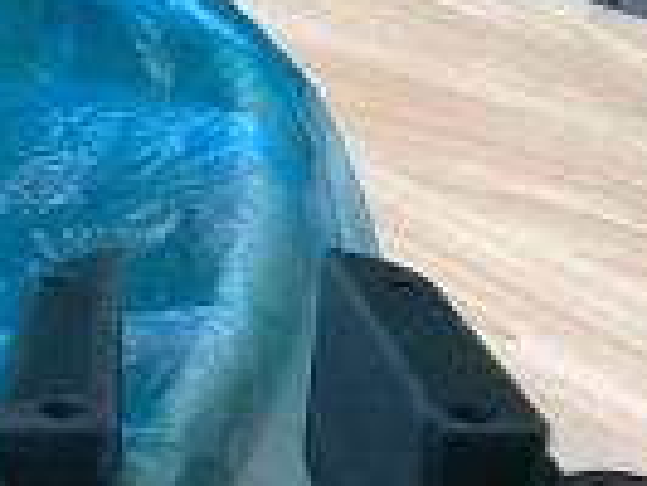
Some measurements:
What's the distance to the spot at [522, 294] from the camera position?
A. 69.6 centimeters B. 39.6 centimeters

B

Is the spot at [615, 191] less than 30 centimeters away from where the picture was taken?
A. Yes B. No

B

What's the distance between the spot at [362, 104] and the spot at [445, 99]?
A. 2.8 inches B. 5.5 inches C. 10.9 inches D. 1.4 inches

D

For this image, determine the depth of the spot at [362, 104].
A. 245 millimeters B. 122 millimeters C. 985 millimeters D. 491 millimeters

D

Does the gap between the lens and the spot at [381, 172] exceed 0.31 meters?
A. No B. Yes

B

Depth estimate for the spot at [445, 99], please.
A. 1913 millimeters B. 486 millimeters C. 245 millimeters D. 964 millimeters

B

